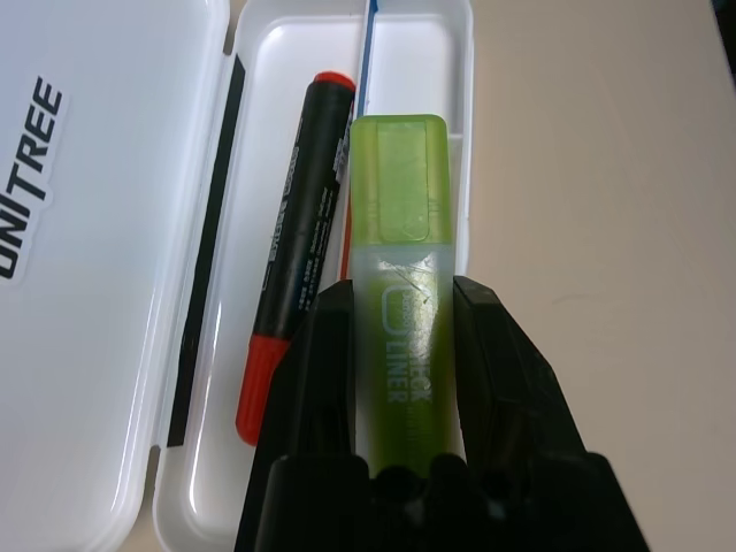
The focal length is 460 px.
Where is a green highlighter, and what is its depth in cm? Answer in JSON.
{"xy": [403, 286], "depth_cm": 10.4}
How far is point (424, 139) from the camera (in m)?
0.108
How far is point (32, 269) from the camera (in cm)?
11.6
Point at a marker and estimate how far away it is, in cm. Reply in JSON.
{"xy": [293, 253], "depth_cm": 14.4}
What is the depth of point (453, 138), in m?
0.159
